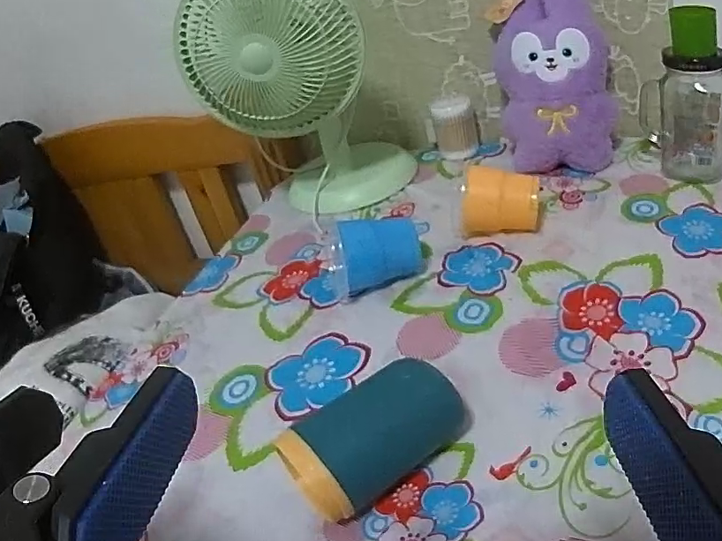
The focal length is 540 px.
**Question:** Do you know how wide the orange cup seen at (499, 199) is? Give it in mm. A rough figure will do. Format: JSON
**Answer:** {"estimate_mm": 73}

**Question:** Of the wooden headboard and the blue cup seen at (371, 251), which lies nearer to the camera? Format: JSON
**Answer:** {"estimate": "blue cup"}

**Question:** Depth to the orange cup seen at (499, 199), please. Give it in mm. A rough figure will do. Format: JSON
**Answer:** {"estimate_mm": 505}

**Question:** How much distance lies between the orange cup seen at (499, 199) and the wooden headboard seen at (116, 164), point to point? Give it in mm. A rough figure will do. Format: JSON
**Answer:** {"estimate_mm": 750}

